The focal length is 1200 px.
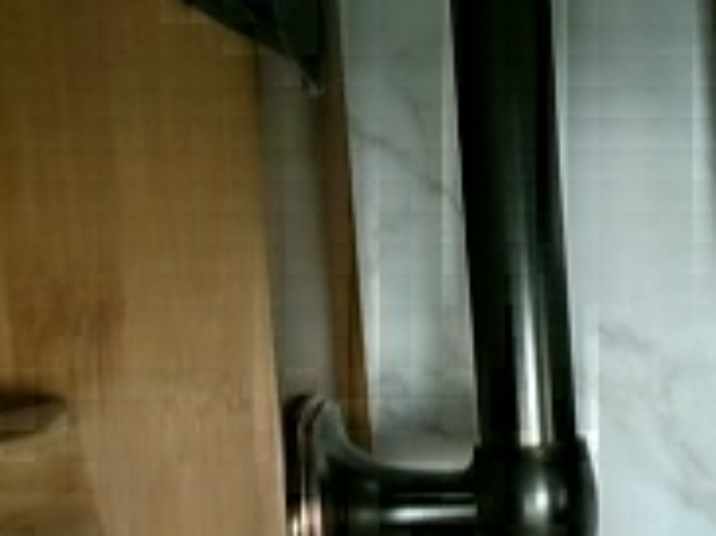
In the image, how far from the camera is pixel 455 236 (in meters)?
0.340

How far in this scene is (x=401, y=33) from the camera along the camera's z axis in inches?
13.48

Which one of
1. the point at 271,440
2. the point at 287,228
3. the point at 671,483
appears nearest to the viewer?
the point at 271,440

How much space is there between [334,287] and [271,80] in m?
0.094

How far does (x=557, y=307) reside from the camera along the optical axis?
25.9cm

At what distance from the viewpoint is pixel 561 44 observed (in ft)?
1.101

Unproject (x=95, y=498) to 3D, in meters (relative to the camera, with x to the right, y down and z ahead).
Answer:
(-0.048, 0.042, 0.221)

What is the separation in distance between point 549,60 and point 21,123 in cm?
11.0

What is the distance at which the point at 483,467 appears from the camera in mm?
258

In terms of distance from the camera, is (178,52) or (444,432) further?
(444,432)

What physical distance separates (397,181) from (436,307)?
3.7 cm

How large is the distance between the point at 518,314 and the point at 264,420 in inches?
2.61

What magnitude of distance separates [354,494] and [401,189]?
0.115m

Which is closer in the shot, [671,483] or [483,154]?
[483,154]

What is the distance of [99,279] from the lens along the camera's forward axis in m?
0.221

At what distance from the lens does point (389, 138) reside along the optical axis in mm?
343

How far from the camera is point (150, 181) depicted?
8.67 inches

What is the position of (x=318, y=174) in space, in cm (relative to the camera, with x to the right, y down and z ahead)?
(-1.0, -2.4, 30.8)

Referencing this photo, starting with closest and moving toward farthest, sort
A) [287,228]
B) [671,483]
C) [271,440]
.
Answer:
[271,440] < [287,228] < [671,483]

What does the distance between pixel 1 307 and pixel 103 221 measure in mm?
25

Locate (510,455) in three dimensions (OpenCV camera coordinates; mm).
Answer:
(33, 40, 255)

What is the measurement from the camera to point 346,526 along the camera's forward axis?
25.1cm

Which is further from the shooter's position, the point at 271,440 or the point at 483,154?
the point at 483,154
